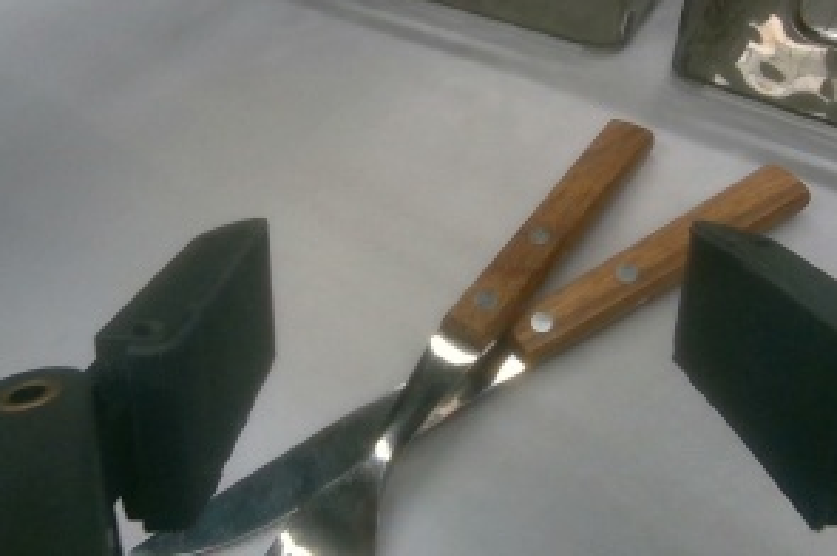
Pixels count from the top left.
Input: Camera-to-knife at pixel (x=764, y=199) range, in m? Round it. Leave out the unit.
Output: 0.17
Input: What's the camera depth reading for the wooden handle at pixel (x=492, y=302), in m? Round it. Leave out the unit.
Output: 0.16
